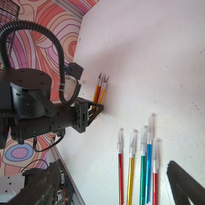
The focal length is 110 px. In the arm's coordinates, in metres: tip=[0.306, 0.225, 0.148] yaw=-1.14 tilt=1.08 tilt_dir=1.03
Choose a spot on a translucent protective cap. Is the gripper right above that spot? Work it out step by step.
Translucent protective cap: at (133, 142)
Going straight down, the gripper lands at: (177, 158)
Error right in the picture ≈ -0.081 m
Error up in the picture ≈ 0.025 m
Picture right, in the arm's axes = (cos(yaw), sin(yaw)) = (cos(-1.14), sin(-1.14)) = (0.418, -0.909)
Picture up, in the arm's axes = (-sin(yaw), cos(yaw)) = (0.909, 0.418)
Move = error right * picture right + error up * picture up = -0.081 * (0.418, -0.909) + 0.025 * (0.909, 0.418) = (-0.011, 0.084) m
New position = tip + move = (0.306, 0.225) + (-0.011, 0.084) = (0.295, 0.309) m
Length of the move = sqrt((-0.011)^2 + 0.084^2) = 0.085 m
Lined up (within 0.02 m)? 0.085 >= 0.02, so no
